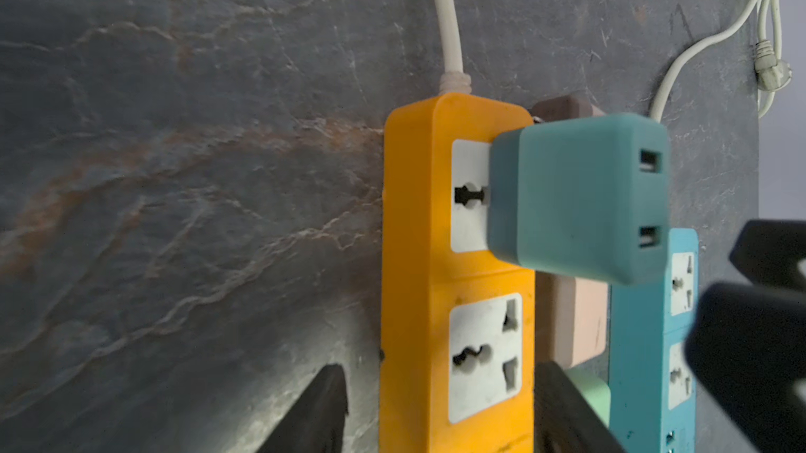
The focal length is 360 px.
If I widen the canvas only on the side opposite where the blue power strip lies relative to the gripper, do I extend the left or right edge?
Left.
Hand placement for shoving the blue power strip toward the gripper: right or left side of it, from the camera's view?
Right.
